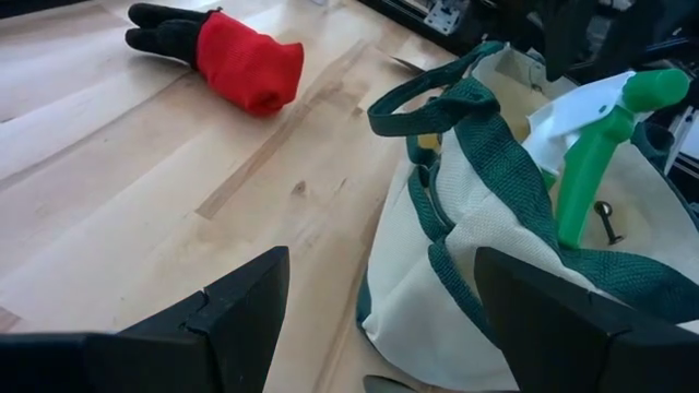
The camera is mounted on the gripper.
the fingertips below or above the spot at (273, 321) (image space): above
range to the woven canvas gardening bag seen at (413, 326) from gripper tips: 8.2 cm
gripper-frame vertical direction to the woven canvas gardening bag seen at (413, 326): down
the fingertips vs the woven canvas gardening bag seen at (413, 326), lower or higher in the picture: higher
